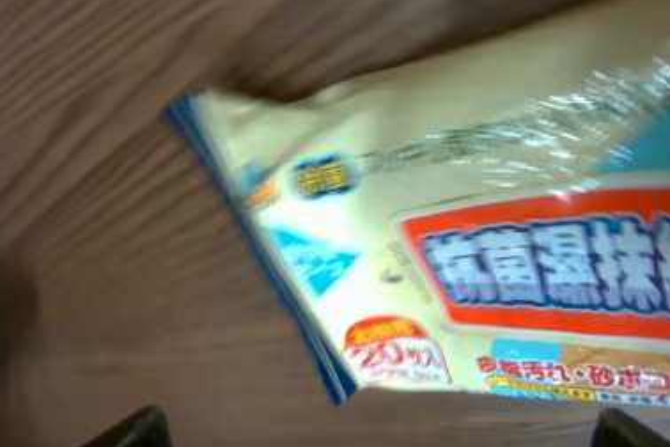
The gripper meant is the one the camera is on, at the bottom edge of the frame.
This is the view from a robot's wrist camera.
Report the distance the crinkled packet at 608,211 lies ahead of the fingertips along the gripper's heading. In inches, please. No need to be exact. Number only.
2

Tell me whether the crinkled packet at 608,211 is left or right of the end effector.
right

